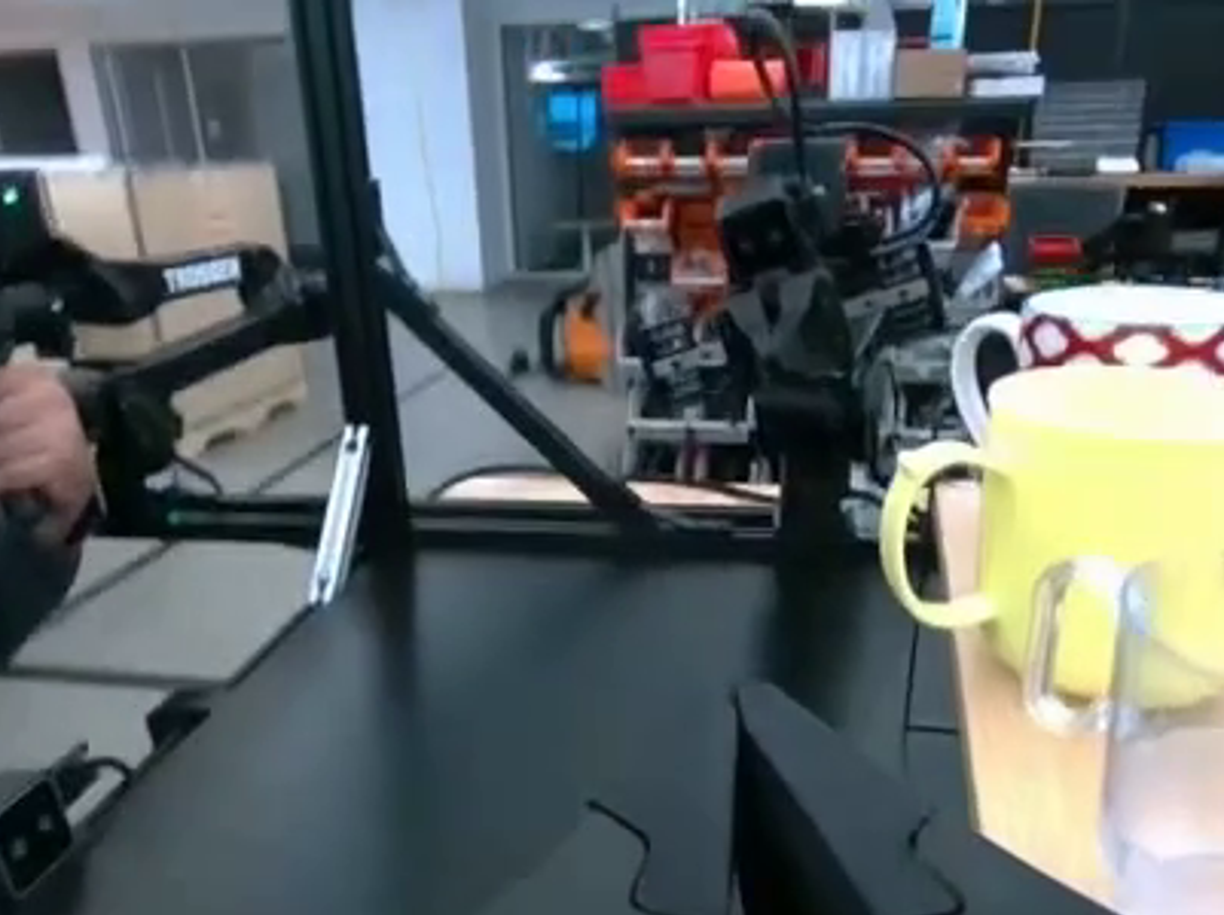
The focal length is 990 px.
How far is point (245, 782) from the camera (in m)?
0.524
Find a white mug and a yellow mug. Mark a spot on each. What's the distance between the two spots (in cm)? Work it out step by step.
White mug: pixel (1118, 324), depth ~ 33.9 cm
Yellow mug: pixel (1130, 459), depth ~ 26.7 cm
Difference in the image plane ~ 6.2 cm
Depth difference = 33.9 - 26.7 = 7.2 cm
Total distance = sqrt(difference in the image plane**2 + depth difference**2) = sqrt(6.2**2 + 7.2**2) = 9.5 cm
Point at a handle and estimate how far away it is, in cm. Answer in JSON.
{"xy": [935, 459], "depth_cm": 29.6}
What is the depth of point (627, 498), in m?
0.775
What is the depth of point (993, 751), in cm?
28.6
